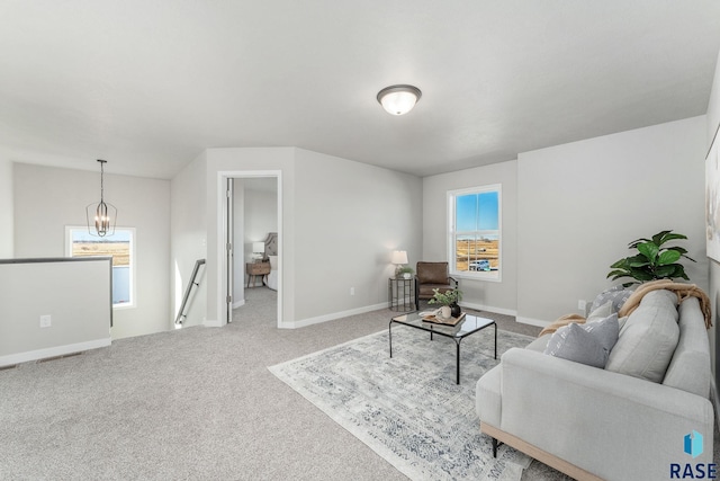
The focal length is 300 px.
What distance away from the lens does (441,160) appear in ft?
16.3

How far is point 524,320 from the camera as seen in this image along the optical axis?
4.51 m

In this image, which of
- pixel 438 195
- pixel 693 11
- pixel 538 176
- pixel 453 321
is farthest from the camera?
pixel 438 195

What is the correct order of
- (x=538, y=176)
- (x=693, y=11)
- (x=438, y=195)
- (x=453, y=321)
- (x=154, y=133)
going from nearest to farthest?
(x=693, y=11) < (x=453, y=321) < (x=154, y=133) < (x=538, y=176) < (x=438, y=195)

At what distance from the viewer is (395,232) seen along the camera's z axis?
226 inches

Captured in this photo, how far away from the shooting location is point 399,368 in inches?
116

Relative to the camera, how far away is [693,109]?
2.99 metres

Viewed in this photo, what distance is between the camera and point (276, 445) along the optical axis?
6.17 feet

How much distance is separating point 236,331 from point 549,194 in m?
4.78

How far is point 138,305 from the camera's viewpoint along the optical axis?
6.12 m

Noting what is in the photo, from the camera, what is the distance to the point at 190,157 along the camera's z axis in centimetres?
478

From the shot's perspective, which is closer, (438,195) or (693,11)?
(693,11)

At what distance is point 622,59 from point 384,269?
4.13 meters

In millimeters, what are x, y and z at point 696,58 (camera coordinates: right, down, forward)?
(2419, -1309, 2152)

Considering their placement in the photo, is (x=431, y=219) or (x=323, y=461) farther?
(x=431, y=219)

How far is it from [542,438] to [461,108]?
276cm

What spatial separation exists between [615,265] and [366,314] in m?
3.35

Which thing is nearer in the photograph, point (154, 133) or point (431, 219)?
point (154, 133)

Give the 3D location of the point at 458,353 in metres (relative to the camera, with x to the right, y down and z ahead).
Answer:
(0.84, 0.96, 2.57)

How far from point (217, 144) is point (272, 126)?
1.15 metres

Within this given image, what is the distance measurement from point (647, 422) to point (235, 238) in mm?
5942

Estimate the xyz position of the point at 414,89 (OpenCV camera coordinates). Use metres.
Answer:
(0.46, -1.28, 2.55)

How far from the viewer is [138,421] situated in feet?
6.94
